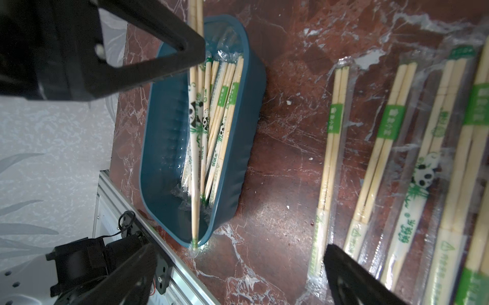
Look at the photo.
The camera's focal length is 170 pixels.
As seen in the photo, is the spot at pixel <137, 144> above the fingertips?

Yep.

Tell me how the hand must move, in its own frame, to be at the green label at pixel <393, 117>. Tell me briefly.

It's 12.6 cm right, 5.0 cm up and 7.8 cm forward.

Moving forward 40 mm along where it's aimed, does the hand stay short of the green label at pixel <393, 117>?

yep

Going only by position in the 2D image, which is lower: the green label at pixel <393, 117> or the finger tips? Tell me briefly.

In the 2D image, the finger tips appear lower than the green label at pixel <393, 117>.

